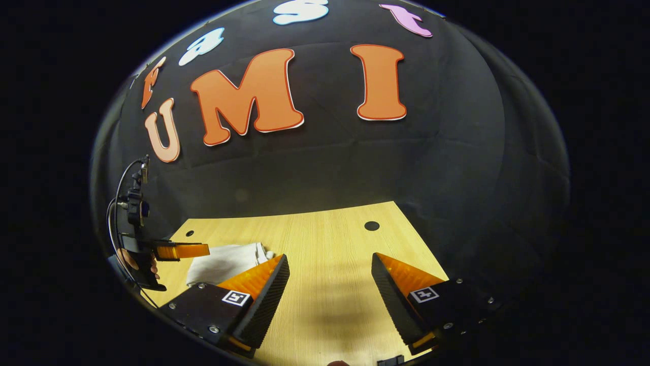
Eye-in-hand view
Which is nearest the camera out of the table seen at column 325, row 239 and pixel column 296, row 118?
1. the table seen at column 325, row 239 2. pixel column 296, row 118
2
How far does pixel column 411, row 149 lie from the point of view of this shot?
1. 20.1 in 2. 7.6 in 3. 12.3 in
1
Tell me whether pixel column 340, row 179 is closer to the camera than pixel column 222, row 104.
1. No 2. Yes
1
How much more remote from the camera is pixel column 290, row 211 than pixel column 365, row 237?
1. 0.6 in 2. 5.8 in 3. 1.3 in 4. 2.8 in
2
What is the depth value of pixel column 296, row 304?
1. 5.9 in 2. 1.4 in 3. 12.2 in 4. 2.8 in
3
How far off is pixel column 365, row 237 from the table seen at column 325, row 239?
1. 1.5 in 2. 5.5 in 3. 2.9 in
2
